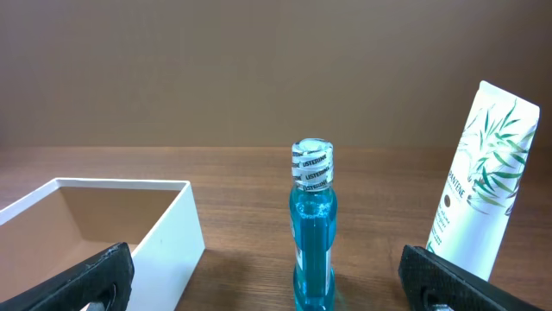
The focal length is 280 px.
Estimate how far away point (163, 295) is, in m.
0.259
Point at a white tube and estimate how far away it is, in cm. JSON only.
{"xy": [485, 187], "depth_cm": 17.7}
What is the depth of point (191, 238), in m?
0.321
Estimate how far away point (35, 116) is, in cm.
70.8
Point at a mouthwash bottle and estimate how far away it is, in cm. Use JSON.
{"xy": [311, 229], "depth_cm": 20.0}
